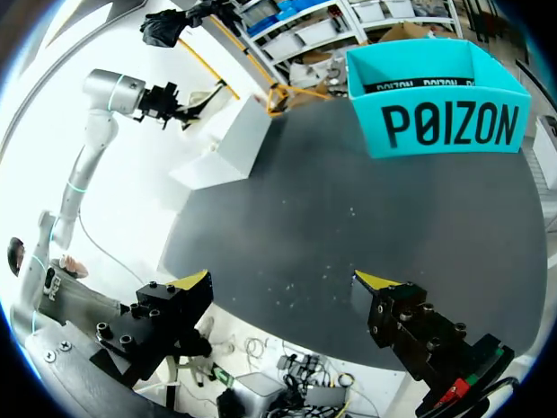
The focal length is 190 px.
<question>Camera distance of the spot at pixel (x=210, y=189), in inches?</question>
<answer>27.8</answer>
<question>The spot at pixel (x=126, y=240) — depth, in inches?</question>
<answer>45.1</answer>
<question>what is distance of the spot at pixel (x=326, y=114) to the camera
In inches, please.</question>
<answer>20.5</answer>
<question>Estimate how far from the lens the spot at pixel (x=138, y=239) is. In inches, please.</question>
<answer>48.5</answer>
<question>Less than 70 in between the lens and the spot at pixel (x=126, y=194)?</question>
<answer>yes</answer>
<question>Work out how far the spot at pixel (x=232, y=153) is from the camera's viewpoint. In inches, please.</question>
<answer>21.2</answer>
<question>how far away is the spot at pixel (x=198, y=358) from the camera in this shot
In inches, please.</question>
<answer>48.2</answer>
